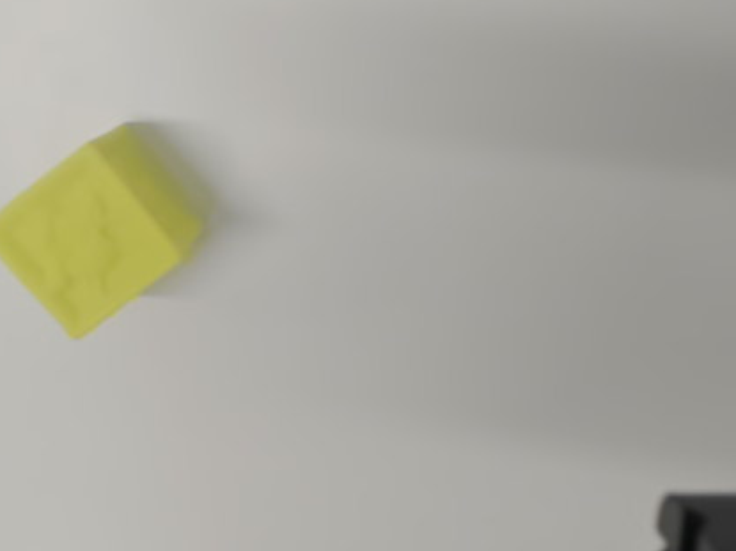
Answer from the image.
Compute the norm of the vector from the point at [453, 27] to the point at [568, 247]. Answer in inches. 4.0in
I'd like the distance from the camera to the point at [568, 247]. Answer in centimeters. 38.2cm
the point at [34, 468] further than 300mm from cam Yes
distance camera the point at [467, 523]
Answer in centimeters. 41.9cm
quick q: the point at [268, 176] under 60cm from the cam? Yes
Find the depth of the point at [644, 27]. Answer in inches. 14.0in
